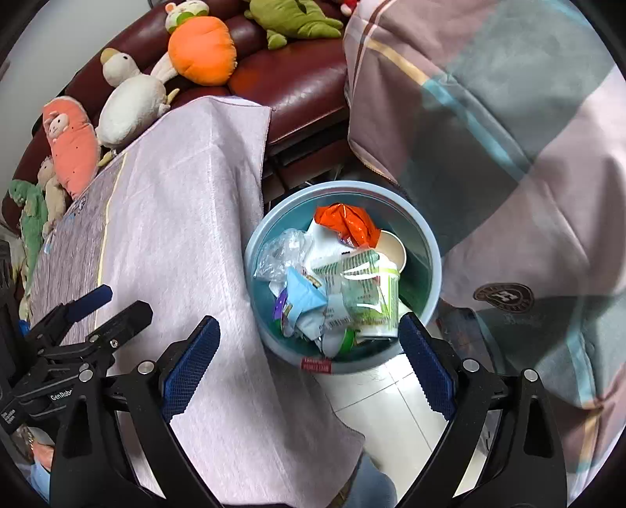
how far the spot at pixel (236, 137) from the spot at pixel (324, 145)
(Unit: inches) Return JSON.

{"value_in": 11.0}

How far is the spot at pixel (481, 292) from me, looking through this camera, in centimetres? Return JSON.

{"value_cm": 22.3}

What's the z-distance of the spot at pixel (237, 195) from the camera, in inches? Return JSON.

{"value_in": 12.5}

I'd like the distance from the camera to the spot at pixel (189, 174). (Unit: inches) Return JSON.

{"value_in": 11.7}

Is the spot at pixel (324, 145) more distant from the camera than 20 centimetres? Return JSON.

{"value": true}

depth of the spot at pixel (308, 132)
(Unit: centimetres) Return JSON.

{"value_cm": 53.7}

